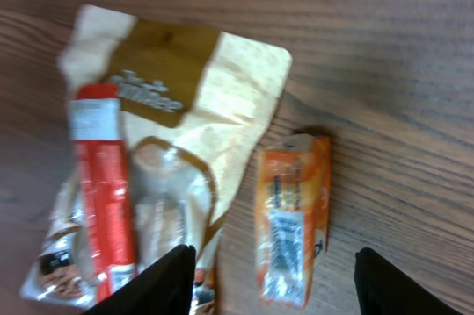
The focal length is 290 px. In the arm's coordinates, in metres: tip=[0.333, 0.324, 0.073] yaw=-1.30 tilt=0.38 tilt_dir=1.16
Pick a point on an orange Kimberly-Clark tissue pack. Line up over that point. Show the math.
Orange Kimberly-Clark tissue pack: pixel (294, 161)
Going straight down, the gripper lands at: (297, 225)
Error right in the image ≈ -0.001 m
Error up in the image ≈ 0.028 m
Image right, in the arm's axes = (cos(yaw), sin(yaw)) = (cos(-1.30), sin(-1.30)) = (0.267, -0.964)
Image up, in the arm's axes = (-sin(yaw), cos(yaw)) = (0.964, 0.267)
Move = error right · image right + error up · image up = -0.001 · (0.267, -0.964) + 0.028 · (0.964, 0.267) = (0.027, 0.008) m
New position = tip + move = (0.333, 0.324) + (0.027, 0.008) = (0.360, 0.332) m
Length of the move = √(0.027² + 0.008²) = 0.028 m
Lined up before moving (within 0.02 m)? 0.028 ≥ 0.02, so no
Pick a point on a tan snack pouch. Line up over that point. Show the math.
Tan snack pouch: pixel (198, 75)
Going straight down, the gripper lands at: (297, 225)
Error right in the image ≈ -0.069 m
Error up in the image ≈ 0.067 m
Image right, in the arm's axes = (cos(yaw), sin(yaw)) = (cos(-1.30), sin(-1.30)) = (0.267, -0.964)
Image up, in the arm's axes = (-sin(yaw), cos(yaw)) = (0.964, 0.267)
Move = error right · image right + error up · image up = -0.069 · (0.267, -0.964) + 0.067 · (0.964, 0.267) = (0.046, 0.084) m
New position = tip + move = (0.333, 0.324) + (0.046, 0.084) = (0.379, 0.408) m
Length of the move = √(0.046² + 0.084²) = 0.096 m
Lined up before moving (within 0.02 m)? 0.096 ≥ 0.02, so no
